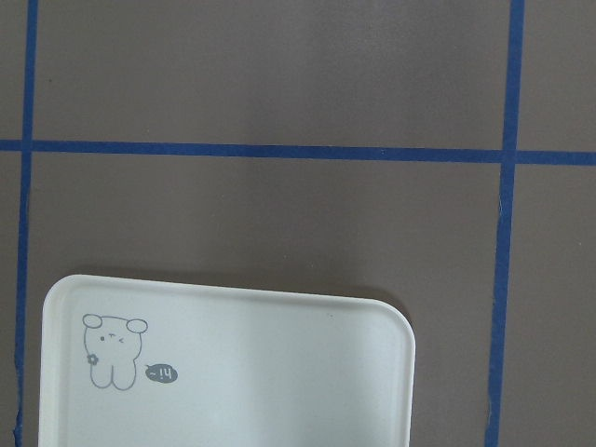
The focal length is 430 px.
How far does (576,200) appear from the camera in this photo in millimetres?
318

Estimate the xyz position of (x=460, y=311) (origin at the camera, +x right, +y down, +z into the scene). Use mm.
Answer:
(125, 69, 332)

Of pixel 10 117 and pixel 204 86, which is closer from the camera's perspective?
pixel 204 86

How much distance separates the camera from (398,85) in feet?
1.10

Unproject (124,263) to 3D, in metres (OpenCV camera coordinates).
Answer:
(-0.150, 0.036, 0.371)

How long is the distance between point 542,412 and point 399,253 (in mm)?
161

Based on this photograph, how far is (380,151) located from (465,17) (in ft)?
0.39

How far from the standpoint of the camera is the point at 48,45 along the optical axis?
0.38m

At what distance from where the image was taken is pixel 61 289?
0.37m

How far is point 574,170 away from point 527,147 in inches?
1.47

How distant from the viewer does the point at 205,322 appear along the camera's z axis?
35.9cm

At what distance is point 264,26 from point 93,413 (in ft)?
1.18

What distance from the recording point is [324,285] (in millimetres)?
347

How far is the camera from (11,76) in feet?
1.26

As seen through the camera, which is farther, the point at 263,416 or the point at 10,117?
the point at 10,117

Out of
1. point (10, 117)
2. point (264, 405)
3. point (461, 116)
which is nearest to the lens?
point (461, 116)

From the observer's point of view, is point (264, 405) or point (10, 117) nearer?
point (264, 405)

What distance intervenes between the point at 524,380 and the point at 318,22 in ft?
1.05

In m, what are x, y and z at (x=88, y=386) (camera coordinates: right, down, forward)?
(-0.183, 0.144, 0.376)

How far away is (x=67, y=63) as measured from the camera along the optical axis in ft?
1.23

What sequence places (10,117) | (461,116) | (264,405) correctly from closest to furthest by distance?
(461,116) → (264,405) → (10,117)

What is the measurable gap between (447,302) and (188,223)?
0.718 ft

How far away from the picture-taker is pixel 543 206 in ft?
1.05
